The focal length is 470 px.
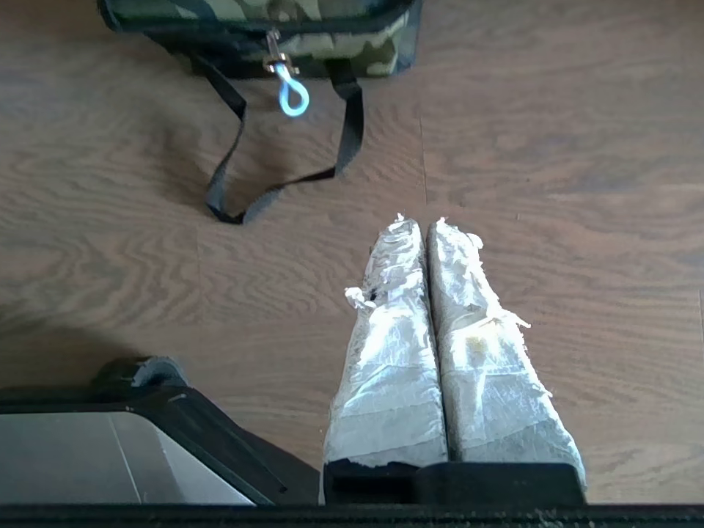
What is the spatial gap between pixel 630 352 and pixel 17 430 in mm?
617

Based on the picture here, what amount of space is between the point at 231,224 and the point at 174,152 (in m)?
0.12

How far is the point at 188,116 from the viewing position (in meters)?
0.63

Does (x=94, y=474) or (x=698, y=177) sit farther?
(x=698, y=177)

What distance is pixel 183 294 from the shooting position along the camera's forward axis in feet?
2.07

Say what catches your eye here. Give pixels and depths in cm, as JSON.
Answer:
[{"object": "strap", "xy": [351, 127], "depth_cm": 54.2}]

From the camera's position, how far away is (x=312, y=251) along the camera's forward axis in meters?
0.60

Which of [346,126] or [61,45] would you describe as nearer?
[346,126]

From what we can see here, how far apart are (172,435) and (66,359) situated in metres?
0.38

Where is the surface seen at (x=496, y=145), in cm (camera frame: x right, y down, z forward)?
(17.8, -14.6, 57.1)

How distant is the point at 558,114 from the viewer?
560 mm

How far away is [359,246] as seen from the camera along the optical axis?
0.59 metres

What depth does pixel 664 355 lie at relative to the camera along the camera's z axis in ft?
1.77

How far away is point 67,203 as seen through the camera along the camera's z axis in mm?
655

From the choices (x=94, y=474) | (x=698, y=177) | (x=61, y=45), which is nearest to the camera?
(x=94, y=474)

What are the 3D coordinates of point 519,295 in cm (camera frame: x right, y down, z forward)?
(20.5, 3.8, 56.4)

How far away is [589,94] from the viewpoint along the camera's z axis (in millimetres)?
554

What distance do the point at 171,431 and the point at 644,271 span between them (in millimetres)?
533
